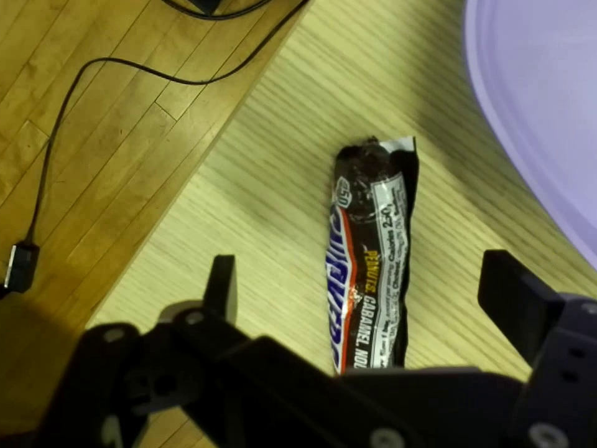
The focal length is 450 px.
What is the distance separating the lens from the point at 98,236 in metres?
0.960

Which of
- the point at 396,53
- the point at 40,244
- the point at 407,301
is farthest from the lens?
the point at 40,244

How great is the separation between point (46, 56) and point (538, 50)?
92.1 cm

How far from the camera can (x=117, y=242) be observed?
96.4 cm

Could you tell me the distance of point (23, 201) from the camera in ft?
3.072

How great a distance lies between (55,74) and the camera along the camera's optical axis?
85.7 cm

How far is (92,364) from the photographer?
93 millimetres

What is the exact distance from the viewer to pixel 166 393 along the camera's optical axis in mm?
102

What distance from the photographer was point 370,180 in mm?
162

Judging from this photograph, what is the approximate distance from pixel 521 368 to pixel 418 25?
0.161 meters

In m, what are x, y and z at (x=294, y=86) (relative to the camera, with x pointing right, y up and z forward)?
(-0.002, 0.054, 0.180)

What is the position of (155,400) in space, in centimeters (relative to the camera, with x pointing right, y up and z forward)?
(-3.2, -3.9, 10.0)

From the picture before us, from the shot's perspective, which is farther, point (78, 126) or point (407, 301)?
point (78, 126)

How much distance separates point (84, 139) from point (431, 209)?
0.871m

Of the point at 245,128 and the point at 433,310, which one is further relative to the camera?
the point at 433,310

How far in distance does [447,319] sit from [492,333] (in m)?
0.022

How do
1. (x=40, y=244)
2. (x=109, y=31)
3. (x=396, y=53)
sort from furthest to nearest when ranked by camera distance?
(x=40, y=244), (x=109, y=31), (x=396, y=53)

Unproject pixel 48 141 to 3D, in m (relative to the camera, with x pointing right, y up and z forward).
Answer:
(-0.510, 0.168, 0.898)

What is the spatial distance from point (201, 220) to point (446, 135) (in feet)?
0.354

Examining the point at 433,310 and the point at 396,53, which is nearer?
the point at 396,53

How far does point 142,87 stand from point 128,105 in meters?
0.046

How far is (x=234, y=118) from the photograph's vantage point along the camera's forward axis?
0.602 ft

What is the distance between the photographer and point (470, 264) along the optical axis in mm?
203
